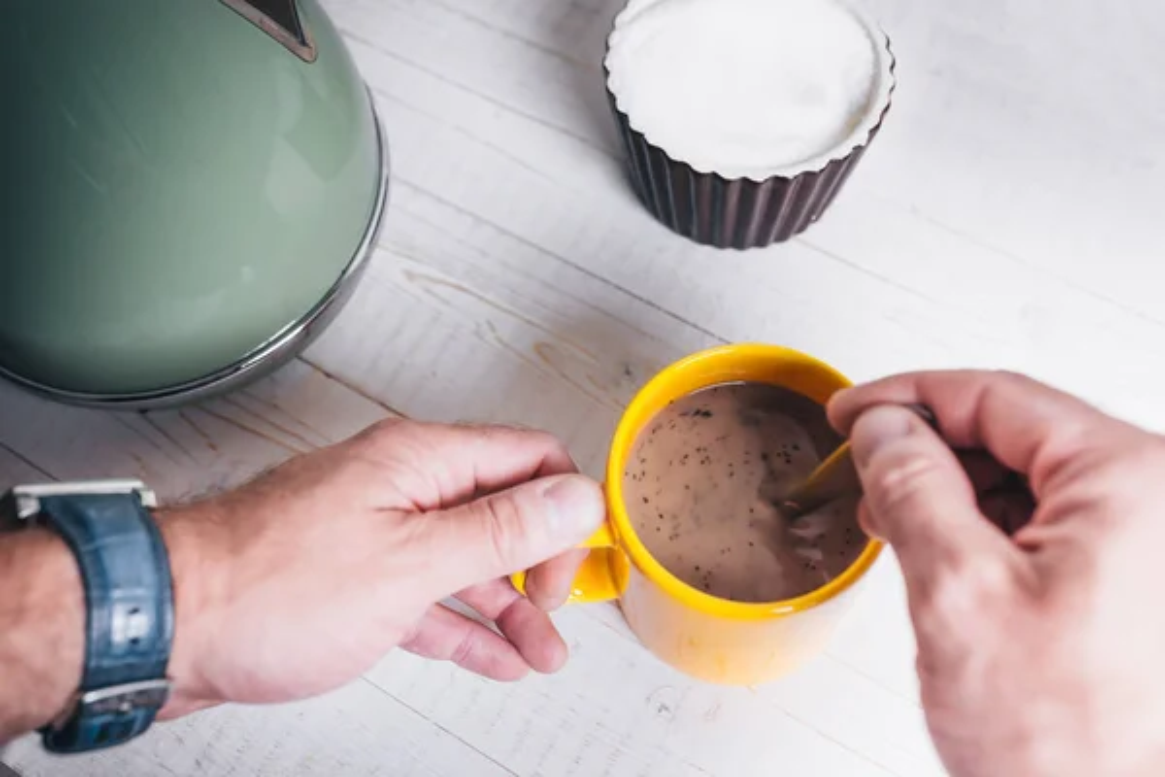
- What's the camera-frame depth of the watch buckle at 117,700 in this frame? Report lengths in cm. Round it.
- 46 centimeters
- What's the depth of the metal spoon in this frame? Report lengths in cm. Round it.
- 48 centimeters
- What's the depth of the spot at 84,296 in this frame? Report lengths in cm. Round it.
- 50 centimeters
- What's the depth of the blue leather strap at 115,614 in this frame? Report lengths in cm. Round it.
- 45 centimeters
